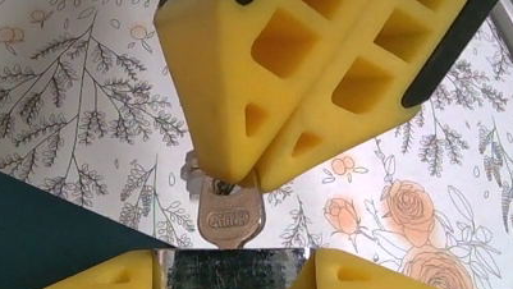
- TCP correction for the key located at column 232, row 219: 0mm to the left, 8mm up
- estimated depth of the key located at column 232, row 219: 96mm
